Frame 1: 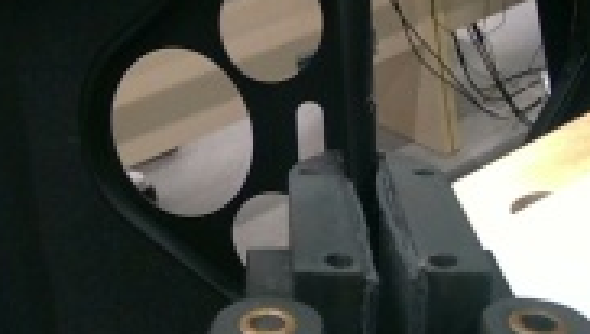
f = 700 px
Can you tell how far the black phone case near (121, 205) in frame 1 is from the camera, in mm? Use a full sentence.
The black phone case near (121, 205) in frame 1 is at a depth of 162mm.
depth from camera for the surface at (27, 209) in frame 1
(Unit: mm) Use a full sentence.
The distance from the camera to the surface at (27, 209) in frame 1 is 165mm.
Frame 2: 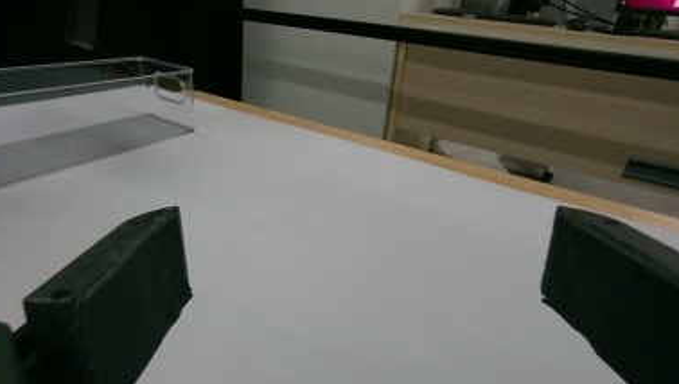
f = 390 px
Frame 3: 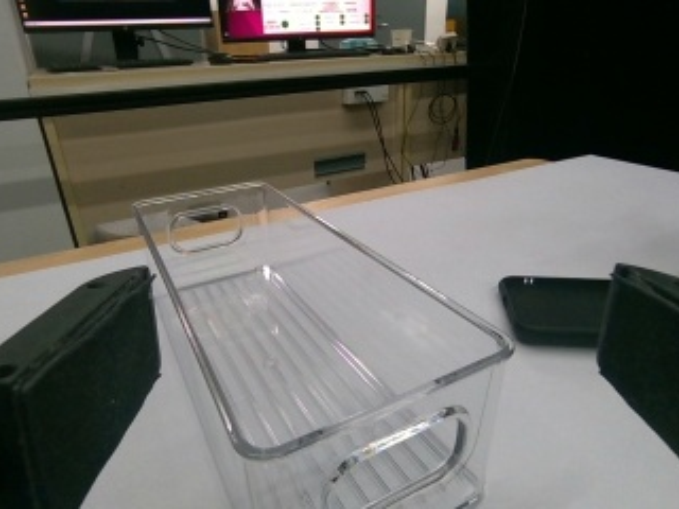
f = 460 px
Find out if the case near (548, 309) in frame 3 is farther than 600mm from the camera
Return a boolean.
false
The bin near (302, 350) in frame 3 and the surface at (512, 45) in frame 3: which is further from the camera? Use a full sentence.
Ranking the bin near (302, 350) in frame 3 and the surface at (512, 45) in frame 3 by depth, the farther comes out as the surface at (512, 45) in frame 3.
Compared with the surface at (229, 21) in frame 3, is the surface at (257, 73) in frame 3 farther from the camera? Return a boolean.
false
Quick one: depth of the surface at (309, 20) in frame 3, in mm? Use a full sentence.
Measured from the camera, the surface at (309, 20) in frame 3 is 1767mm away.
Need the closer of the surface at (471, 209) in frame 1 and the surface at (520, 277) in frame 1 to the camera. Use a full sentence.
Of the two, the surface at (471, 209) in frame 1 and the surface at (520, 277) in frame 1, the one nearest the camera is the surface at (520, 277) in frame 1.
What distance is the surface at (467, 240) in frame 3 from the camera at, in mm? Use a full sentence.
The range from the camera to the surface at (467, 240) in frame 3 is 426mm.
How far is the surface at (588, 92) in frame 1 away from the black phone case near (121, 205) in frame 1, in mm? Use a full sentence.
Between the surface at (588, 92) in frame 1 and the black phone case near (121, 205) in frame 1, the distance is 1586mm.
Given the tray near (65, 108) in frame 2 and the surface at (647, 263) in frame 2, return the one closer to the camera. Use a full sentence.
Of the two, the tray near (65, 108) in frame 2 and the surface at (647, 263) in frame 2, the one nearest the camera is the surface at (647, 263) in frame 2.
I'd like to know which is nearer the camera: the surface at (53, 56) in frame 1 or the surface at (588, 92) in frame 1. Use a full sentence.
Comparing how far the surface at (53, 56) in frame 1 and the surface at (588, 92) in frame 1 are from the camera, the nearer is the surface at (53, 56) in frame 1.
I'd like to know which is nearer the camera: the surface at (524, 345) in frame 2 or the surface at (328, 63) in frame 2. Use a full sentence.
Of the surface at (524, 345) in frame 2 and the surface at (328, 63) in frame 2, the one in front from the camera's view is the surface at (524, 345) in frame 2.
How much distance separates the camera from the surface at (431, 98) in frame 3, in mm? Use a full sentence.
The picture puts the surface at (431, 98) in frame 3 at a depth of 1804mm.
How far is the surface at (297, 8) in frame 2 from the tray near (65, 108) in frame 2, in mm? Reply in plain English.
Straight-line distance, the surface at (297, 8) in frame 2 to the tray near (65, 108) in frame 2: 1420mm.
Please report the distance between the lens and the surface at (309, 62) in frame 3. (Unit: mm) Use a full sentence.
The range from the camera to the surface at (309, 62) in frame 3 is 1551mm.
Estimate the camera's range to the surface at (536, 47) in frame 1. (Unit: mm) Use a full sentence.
Relative to the camera, the surface at (536, 47) in frame 1 sits at a depth of 1903mm.
